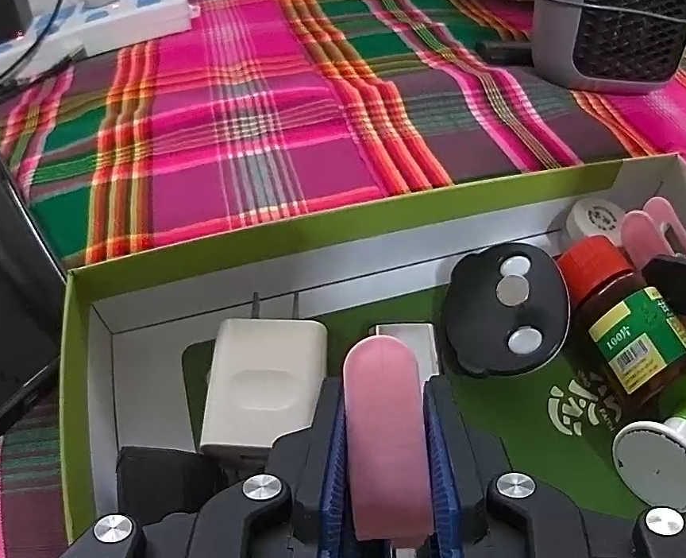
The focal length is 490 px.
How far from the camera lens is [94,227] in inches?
7.31

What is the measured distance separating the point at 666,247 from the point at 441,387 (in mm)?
99

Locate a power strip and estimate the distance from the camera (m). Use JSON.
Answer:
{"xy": [47, 44], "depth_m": 0.278}

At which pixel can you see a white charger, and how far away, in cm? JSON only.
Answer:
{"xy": [264, 384], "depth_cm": 12.5}

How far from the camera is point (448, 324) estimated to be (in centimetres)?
15.2

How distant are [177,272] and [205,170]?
8.1cm

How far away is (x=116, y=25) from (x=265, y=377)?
0.299m

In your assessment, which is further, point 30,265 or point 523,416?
point 30,265

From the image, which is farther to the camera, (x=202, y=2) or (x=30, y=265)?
(x=202, y=2)

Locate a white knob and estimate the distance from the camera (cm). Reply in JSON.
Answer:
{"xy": [660, 461], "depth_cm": 10.6}

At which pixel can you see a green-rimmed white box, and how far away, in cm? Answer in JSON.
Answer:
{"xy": [301, 234], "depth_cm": 14.8}

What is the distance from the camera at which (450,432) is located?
9.3cm

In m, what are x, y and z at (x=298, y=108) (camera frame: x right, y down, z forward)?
(-0.023, -0.085, 0.235)

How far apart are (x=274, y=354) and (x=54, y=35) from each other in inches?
12.23

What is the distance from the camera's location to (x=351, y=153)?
21.8 centimetres

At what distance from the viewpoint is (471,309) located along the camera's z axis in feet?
0.488

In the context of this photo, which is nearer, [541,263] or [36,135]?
[541,263]

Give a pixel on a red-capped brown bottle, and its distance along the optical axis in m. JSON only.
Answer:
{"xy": [627, 327], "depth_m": 0.127}

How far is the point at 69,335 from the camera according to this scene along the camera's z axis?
0.119m

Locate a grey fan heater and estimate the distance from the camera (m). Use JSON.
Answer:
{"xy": [619, 4], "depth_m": 0.210}

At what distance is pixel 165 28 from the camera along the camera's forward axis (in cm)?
30.5

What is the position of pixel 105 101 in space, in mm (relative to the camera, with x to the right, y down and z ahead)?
(-142, -102, 250)

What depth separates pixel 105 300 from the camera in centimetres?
14.3
